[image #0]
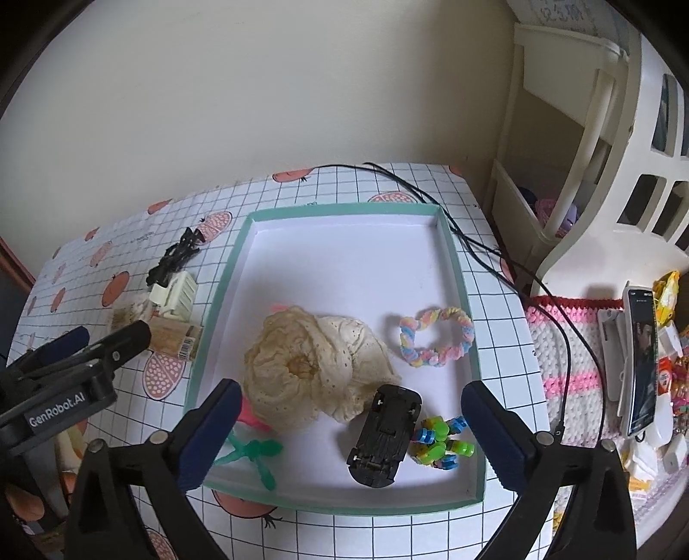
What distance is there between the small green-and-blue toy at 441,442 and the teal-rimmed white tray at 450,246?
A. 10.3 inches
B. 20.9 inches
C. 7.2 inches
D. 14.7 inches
C.
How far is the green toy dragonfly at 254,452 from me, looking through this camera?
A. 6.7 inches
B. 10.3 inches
A.
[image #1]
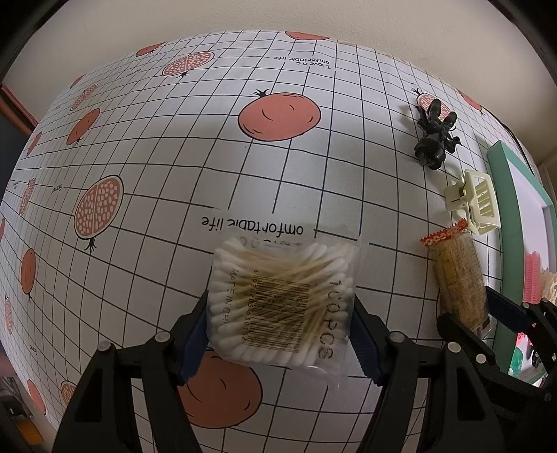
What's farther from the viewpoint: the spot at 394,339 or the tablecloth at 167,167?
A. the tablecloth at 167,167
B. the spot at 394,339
A.
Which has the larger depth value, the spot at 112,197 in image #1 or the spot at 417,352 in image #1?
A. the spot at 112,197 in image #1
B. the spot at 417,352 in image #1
A.
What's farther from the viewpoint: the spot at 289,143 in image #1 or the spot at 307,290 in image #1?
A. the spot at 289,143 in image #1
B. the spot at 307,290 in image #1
A.
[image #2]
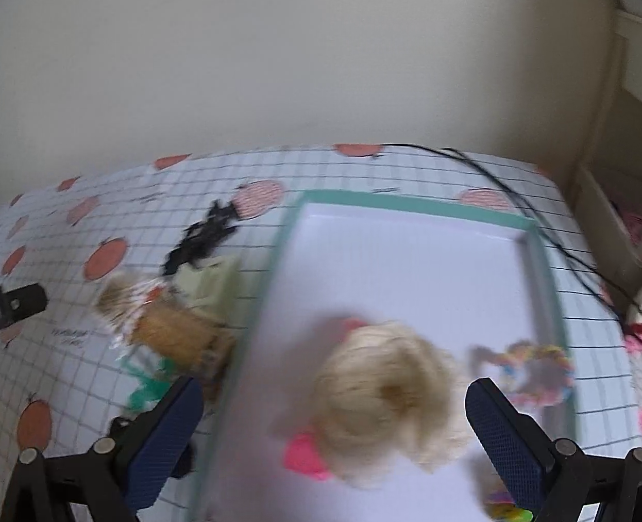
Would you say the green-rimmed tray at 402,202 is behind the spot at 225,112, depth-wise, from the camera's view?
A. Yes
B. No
B.
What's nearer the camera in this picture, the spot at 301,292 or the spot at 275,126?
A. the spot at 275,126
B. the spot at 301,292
B.
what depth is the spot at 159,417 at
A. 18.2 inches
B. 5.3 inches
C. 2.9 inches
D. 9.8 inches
C.
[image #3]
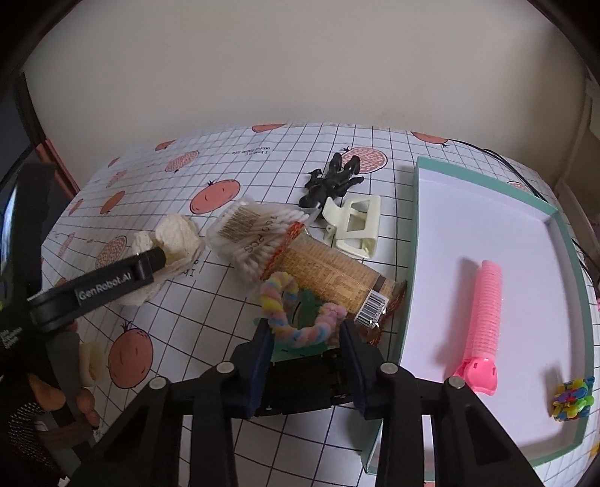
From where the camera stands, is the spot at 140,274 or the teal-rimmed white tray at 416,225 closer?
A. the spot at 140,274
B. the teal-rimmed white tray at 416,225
A.
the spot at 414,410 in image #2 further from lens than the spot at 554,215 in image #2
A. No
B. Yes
A.
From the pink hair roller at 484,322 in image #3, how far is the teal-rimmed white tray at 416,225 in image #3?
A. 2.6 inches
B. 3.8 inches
B.
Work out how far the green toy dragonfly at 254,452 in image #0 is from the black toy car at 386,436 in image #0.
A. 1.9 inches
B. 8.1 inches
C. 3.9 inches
C.
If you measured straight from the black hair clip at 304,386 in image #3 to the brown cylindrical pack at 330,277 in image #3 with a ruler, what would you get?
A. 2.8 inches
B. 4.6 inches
A.
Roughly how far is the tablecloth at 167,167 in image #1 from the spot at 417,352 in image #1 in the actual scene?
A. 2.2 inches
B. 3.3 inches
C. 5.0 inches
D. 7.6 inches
D.
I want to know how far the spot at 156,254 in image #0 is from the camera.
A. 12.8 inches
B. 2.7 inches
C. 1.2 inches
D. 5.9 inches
A.
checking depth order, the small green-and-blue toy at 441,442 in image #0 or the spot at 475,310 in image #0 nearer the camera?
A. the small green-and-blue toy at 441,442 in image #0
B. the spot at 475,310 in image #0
A.
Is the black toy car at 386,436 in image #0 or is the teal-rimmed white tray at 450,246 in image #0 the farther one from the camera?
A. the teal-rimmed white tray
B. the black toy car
A.
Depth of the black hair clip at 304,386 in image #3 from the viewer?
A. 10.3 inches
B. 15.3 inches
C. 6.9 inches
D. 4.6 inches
D.
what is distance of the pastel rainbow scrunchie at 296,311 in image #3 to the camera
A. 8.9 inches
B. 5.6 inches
B.
